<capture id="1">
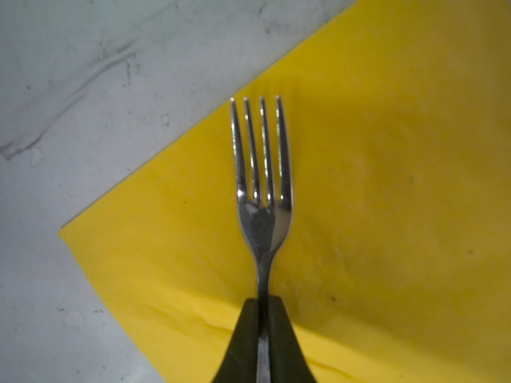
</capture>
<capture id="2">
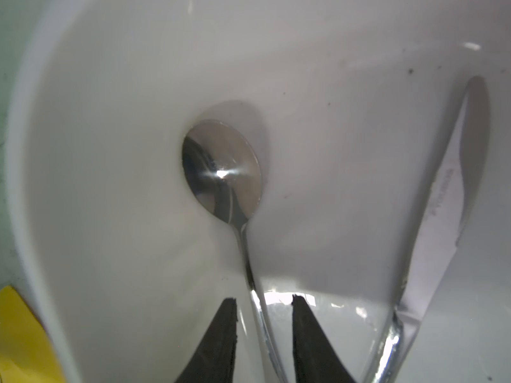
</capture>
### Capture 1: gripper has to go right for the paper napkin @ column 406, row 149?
Yes

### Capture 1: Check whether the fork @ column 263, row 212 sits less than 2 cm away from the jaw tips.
No

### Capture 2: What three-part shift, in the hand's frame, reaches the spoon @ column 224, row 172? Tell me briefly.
Approximately 1.6 cm left, 4.6 cm up and 3.4 cm forward.

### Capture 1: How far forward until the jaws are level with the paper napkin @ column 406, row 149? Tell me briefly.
0.9 cm from the fingertips.

